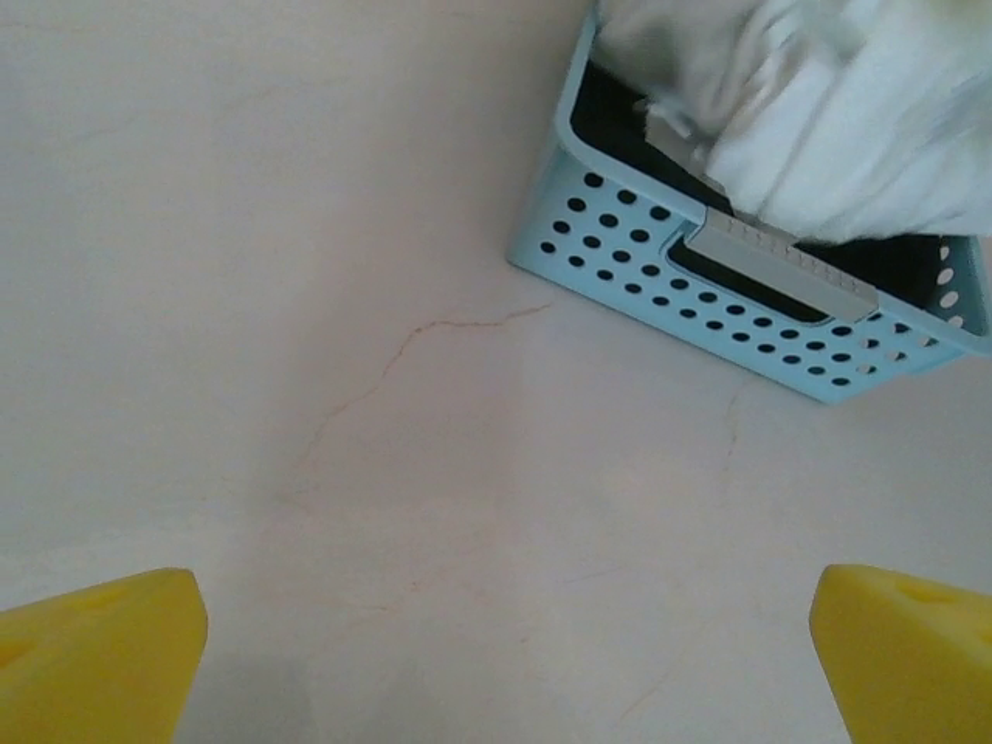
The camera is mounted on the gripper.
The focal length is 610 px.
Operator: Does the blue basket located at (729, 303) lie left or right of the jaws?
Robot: right
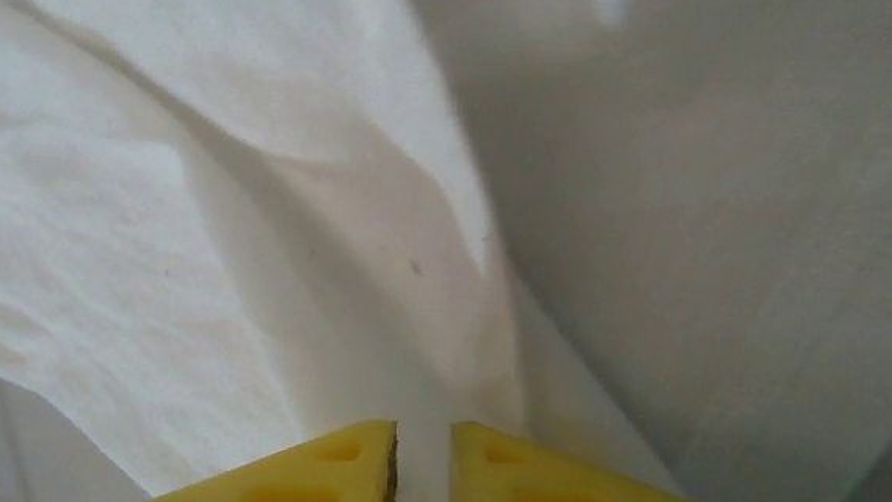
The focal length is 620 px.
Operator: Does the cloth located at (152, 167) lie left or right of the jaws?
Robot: left
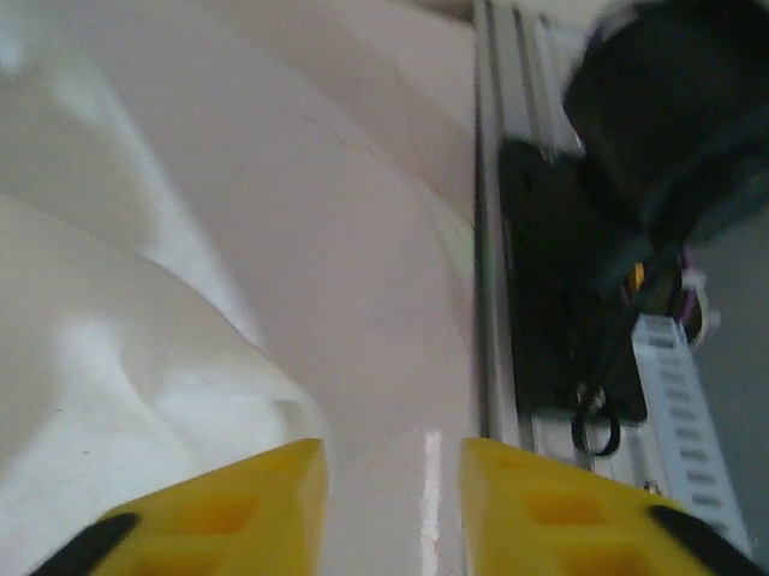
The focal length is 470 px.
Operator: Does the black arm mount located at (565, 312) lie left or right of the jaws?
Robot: right
